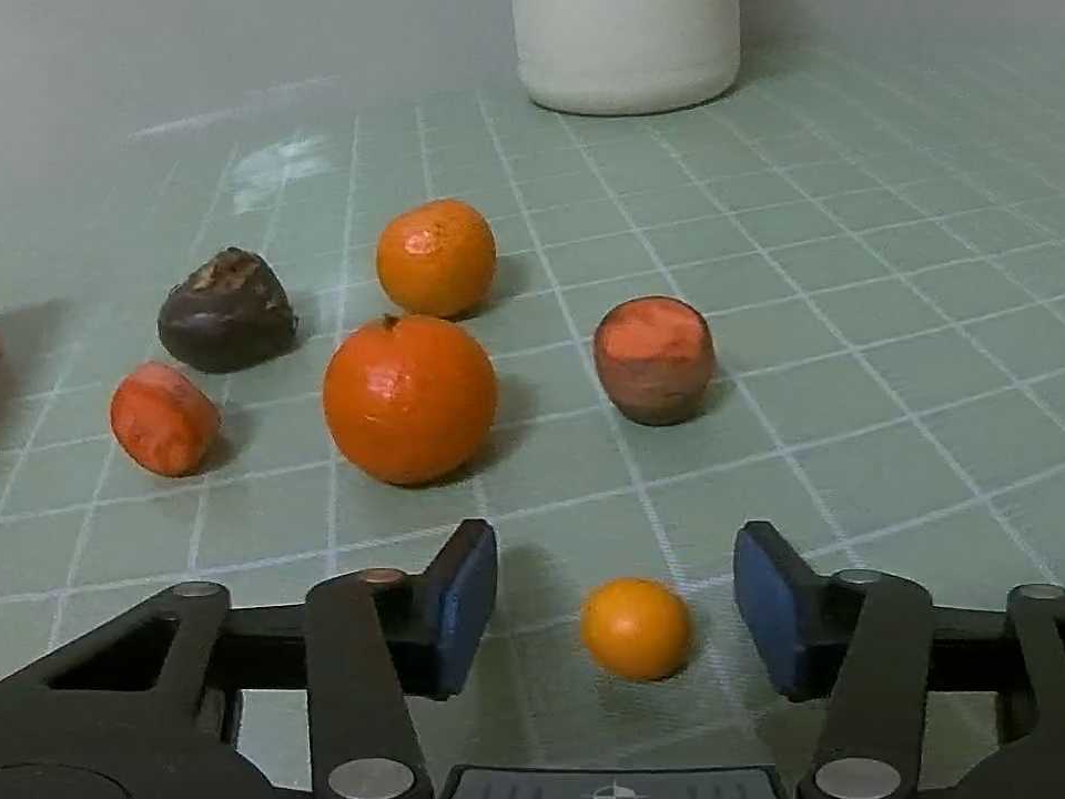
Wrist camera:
If they were matching objects, which would take up fewer pixels in this wrist-camera shot, the small orange near (636, 629) or the mandarin near (436, 258)?
The mandarin.

A gripper starting at the camera moves straight at a fixed speed. Which of the dark brown fruit near (225, 311) or the small orange near (636, 629) takes less time to reach?
The small orange.

If the dark brown fruit near (225, 311) were slid sideways to the nearer side edge of the photo, which edge would it reach, left or right?
Left.

Which direction should a lid resting on the dark brown fruit near (225, 311) be shifted in the image to cover the small orange near (636, 629) instead, right or left?
Right.

Cutting a strip off one side of this photo to lose the small orange near (636, 629) but keep the mandarin near (436, 258), which side should I cut, left or right?
Right.

